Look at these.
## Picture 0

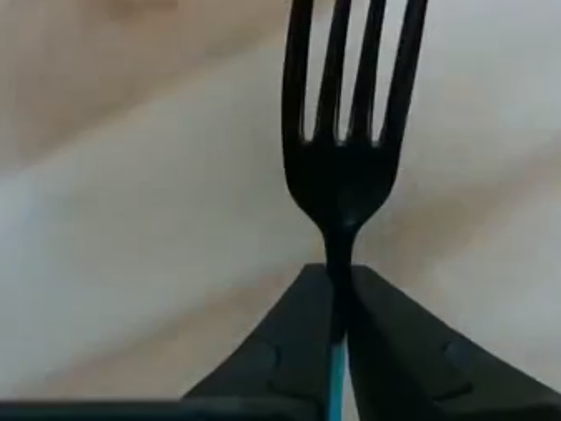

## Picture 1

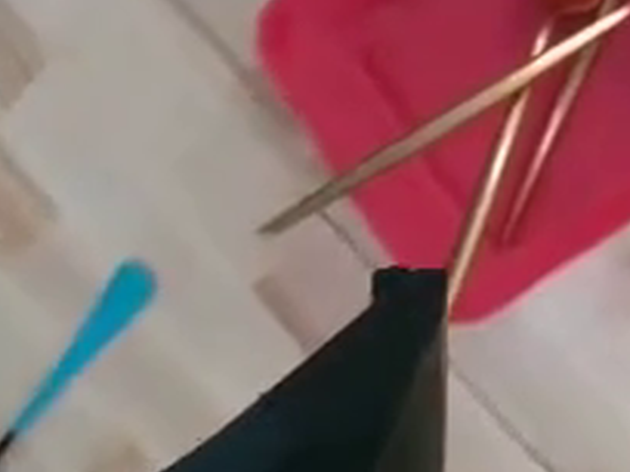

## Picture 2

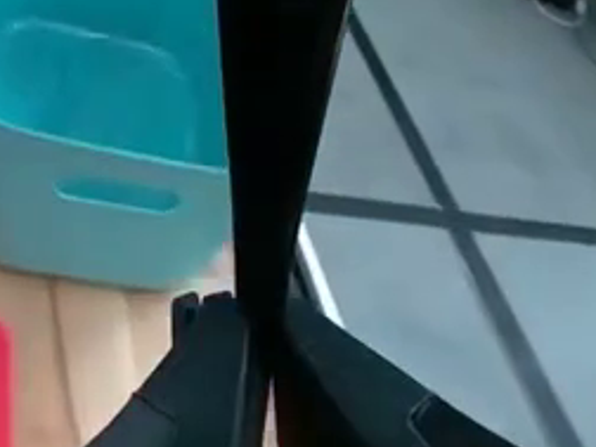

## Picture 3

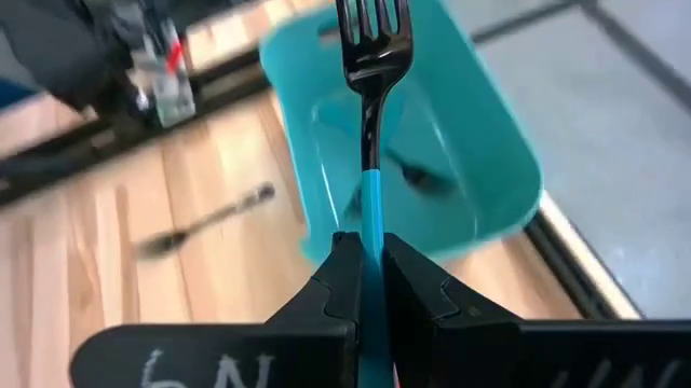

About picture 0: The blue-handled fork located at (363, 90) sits 3.9 in from the camera.
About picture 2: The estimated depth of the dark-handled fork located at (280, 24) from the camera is 3.4 in.
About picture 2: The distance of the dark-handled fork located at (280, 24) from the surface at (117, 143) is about 17.9 in.
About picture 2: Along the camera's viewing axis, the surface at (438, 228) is 82.9 in out.
